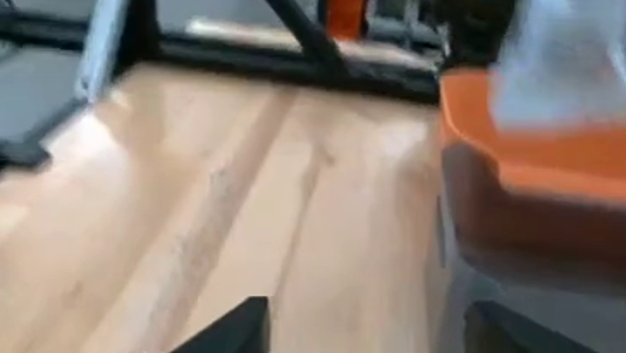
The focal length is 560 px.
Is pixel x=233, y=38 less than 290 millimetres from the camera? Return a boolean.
false
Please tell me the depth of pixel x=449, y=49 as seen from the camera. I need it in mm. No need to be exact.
Around 600 millimetres.
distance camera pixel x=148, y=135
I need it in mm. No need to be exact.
491 millimetres.
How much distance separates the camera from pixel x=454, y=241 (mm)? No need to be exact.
Around 259 millimetres.
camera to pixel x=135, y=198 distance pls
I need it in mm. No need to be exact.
Around 405 millimetres.
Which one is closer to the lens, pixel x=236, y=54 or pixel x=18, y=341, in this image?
Pretty sure it's pixel x=18, y=341.
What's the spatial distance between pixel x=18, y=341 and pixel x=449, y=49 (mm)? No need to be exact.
Straight line: 488 millimetres.
